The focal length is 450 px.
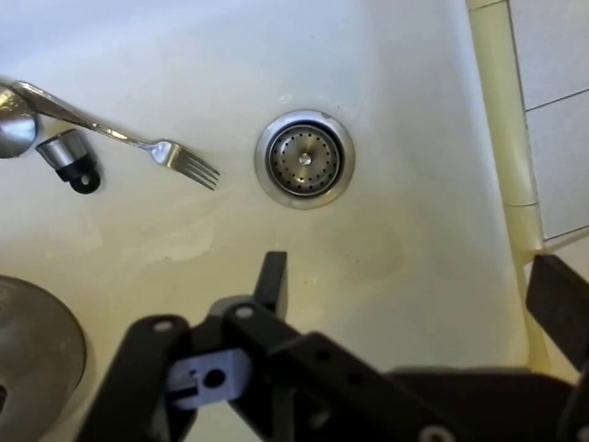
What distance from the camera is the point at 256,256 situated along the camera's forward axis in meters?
0.530

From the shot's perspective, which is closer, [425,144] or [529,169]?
[529,169]

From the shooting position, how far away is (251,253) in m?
0.528

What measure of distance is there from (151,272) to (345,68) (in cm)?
31.3

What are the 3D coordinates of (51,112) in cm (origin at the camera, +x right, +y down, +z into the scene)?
(-23.7, -10.6, 45.5)

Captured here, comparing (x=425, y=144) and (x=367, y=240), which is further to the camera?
(x=367, y=240)

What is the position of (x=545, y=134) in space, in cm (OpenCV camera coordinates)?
(18.8, -6.5, 32.7)

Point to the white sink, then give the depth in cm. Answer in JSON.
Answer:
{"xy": [416, 185], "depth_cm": 51.4}

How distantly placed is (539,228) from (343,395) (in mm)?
337

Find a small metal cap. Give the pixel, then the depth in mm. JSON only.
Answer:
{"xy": [70, 156], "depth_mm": 446}

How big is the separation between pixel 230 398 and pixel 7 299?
0.470m

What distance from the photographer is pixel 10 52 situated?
0.437 metres

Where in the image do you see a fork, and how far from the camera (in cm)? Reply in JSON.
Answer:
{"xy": [183, 161], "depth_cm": 48.0}

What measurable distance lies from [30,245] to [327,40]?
0.384 meters

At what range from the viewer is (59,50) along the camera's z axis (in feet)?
1.441

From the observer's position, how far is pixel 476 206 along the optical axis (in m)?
0.390

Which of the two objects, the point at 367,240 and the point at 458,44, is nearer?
the point at 458,44

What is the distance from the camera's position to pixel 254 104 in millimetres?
472

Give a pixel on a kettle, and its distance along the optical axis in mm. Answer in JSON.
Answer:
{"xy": [6, 344], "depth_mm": 462}

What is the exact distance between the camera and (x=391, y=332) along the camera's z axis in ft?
1.869

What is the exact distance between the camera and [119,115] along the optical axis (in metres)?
0.465
